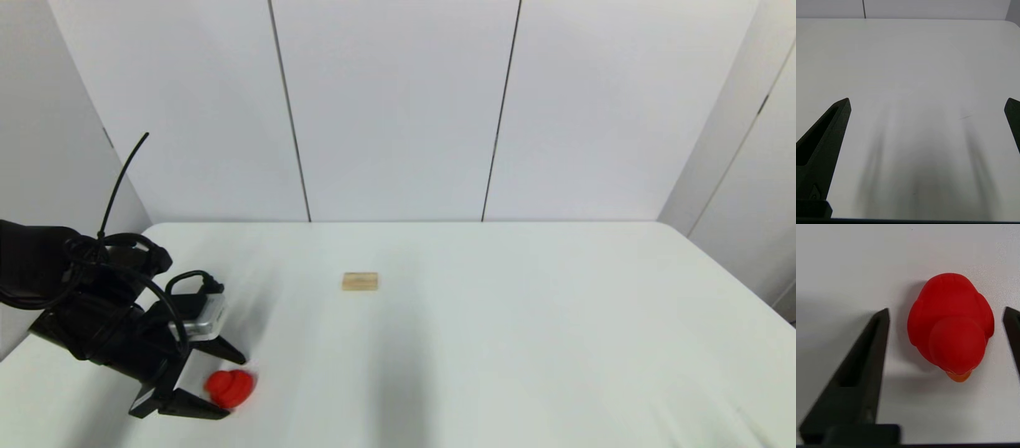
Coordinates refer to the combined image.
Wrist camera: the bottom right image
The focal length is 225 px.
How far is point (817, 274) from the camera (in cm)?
13.4
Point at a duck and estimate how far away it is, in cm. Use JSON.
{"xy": [951, 327], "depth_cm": 9.8}
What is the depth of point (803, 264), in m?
0.134
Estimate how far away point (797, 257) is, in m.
0.133
